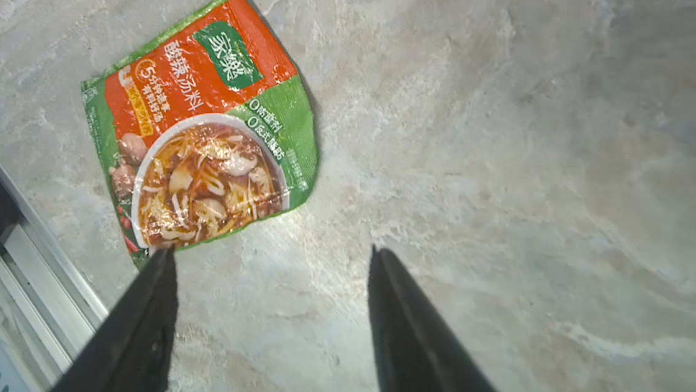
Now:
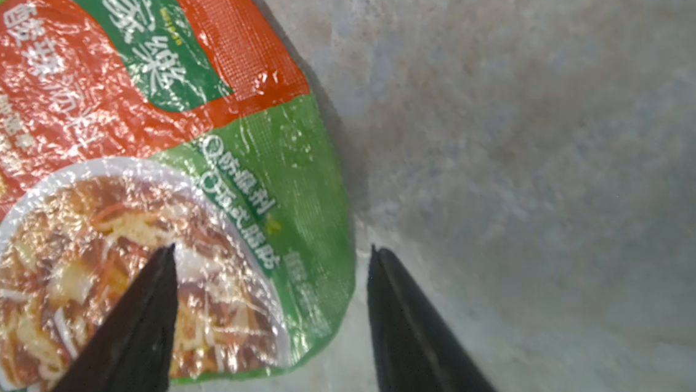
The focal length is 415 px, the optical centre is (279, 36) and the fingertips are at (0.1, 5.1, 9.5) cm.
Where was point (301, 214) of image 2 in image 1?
[295, 131]
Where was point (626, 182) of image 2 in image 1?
[422, 101]
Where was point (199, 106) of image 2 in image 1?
[250, 85]
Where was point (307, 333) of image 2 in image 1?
[297, 190]
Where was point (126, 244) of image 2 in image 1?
[210, 158]
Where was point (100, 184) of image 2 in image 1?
[198, 129]
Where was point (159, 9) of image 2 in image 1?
[233, 42]
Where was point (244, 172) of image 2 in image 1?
[269, 114]
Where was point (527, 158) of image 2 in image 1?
[385, 95]
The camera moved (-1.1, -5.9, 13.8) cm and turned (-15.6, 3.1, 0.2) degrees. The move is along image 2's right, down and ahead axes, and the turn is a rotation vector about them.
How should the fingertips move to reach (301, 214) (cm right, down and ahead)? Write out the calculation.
In image 1: (295, 131)
Lens distortion: small
Without the rotation = (295, 131) rotated by (15.6, -3.1, -0.2) degrees = (272, 16)
Shift in y = 16 - 214 = -198 px
Pixels from centre = 16 - 36 = -20 px
Depth = (focal length * move down - pixels from centre * move ahead) / shift = (415 * (-5.9) - (-20) * 13.8) / (-198) = (-2448.5 - (-276)) / (-198) = -2172.5 / (-198) = 11.0 cm
Right of the camera: about 0.6 cm
Down from the camera: about 4.4 cm
Offset = (right, down, depth) - fingertips = (0.6, 4.4, 11.0) - (0.1, 5.1, 9.5) = (0.5, -0.7, 1.5) cm
If I closed now, would that point be between the fingertips? no
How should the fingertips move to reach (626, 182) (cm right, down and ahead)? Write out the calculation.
In image 1: (422, 101)
Lens distortion: small
Without the rotation = (422, 101) rotated by (15.6, -3.1, -0.2) degrees = (397, -13)
Shift in x = 397 - 626 = -229 px
Pixels from centre = 397 - 279 = 118 px
Depth = (focal length * move right - pixels from centre * move ahead) / shift = (415 * (-1.1) - 118 * 13.8) / (-229) = (-456.5 - 1628.4) / (-229) = -2084.9 / (-229) = 9.1 cm
Right of the camera: about 7.7 cm
Down from the camera: about 3.0 cm
Offset = (right, down, depth) - fingertips = (7.7, 3.0, 9.1) - (0.1, 5.1, 9.5) = (7.6, -2.1, -0.4) cm
If I closed now, would that point be between the fingertips? no
